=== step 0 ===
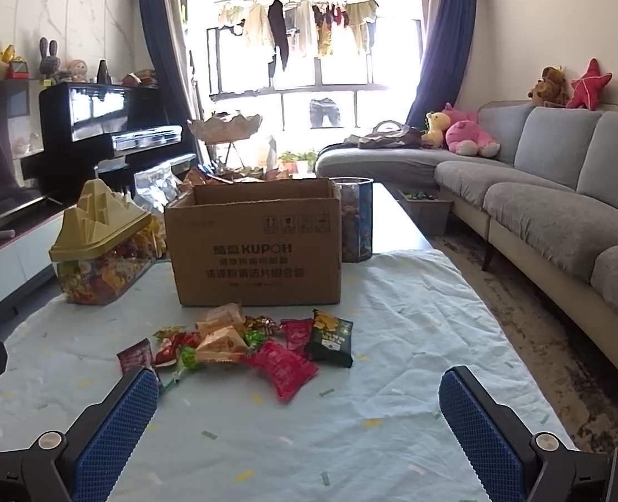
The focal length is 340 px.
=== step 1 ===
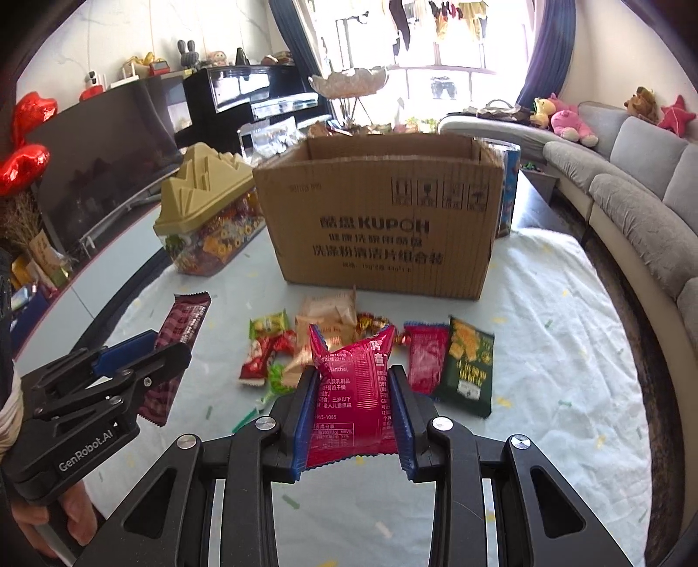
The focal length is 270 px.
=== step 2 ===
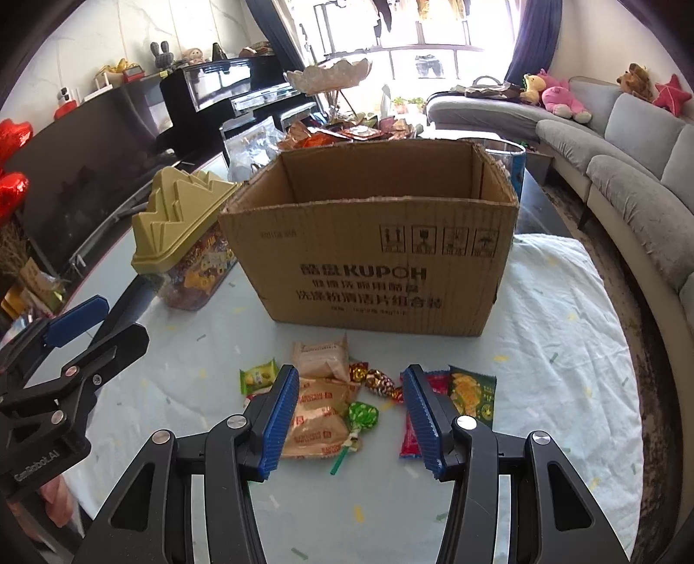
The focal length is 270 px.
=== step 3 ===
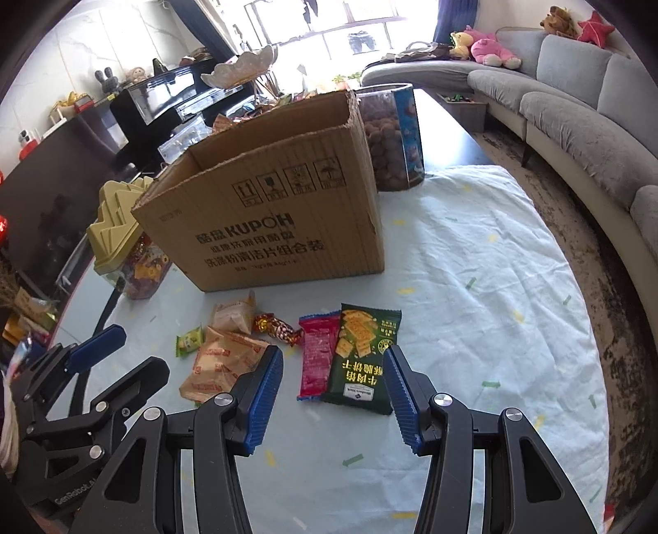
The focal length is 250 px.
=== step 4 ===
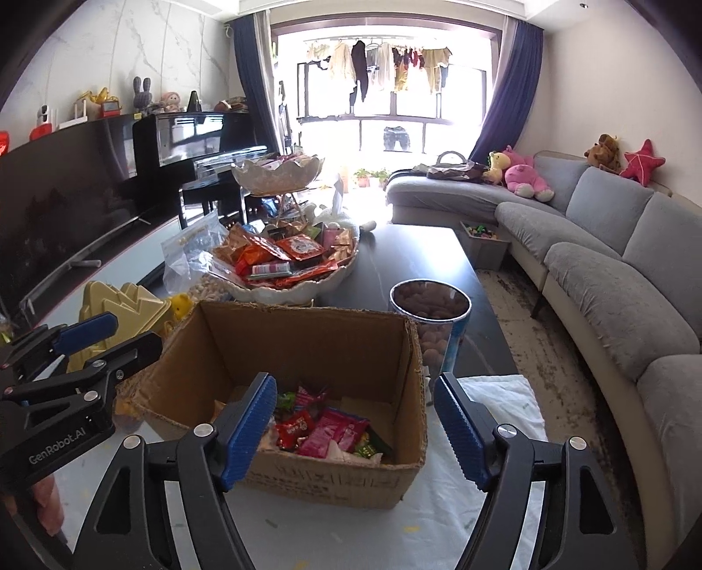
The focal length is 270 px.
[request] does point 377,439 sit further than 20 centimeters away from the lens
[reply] yep
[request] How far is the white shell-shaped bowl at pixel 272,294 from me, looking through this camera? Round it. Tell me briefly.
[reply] 38 centimeters.
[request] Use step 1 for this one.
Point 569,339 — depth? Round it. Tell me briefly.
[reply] Somewhere near 21 centimeters.
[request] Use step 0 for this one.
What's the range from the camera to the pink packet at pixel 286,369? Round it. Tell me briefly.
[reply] Looks like 32 centimeters.
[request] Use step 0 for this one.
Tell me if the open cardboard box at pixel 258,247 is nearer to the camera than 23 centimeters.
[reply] nope
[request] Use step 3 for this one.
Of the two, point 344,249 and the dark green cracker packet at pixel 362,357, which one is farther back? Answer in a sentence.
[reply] Point 344,249 is more distant.
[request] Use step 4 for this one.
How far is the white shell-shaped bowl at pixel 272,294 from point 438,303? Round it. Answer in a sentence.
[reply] My estimate is 23 centimeters.
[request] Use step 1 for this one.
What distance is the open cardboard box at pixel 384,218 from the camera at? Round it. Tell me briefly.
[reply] 23 centimeters, roughly.
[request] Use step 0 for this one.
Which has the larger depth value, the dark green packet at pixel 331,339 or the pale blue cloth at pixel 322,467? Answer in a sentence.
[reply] The dark green packet is more distant.
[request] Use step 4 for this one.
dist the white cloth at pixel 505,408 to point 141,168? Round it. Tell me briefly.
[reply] Looks like 206 centimeters.
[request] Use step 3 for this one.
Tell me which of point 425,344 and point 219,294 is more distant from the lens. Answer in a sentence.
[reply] Point 219,294 lies farther out.
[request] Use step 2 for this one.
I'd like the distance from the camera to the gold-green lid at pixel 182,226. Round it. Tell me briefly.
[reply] Estimated at 30 centimeters.
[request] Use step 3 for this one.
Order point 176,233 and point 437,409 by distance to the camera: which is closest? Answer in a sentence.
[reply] Point 437,409 is in front.
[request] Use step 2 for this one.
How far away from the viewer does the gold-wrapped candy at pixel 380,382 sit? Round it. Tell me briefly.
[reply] Roughly 22 centimeters from the viewpoint.
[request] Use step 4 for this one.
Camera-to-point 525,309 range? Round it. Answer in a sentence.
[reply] It's about 117 centimeters away.
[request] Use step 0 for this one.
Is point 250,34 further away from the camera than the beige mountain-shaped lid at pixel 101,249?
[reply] yep
